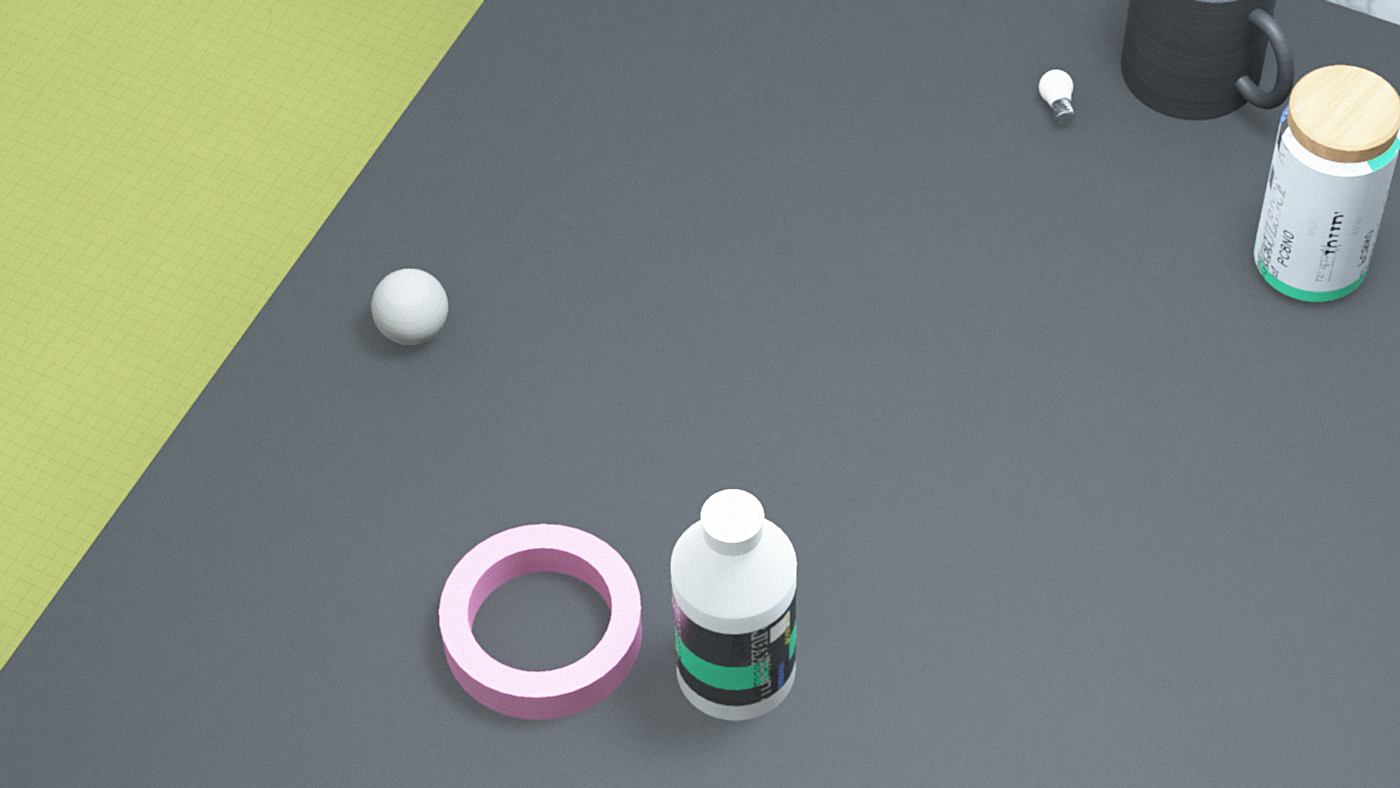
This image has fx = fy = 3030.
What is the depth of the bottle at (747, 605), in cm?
149.0
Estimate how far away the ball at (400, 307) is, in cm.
167.4
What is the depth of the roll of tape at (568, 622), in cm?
157.6
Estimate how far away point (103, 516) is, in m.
2.469
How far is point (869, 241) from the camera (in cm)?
174.7
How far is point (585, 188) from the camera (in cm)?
177.5
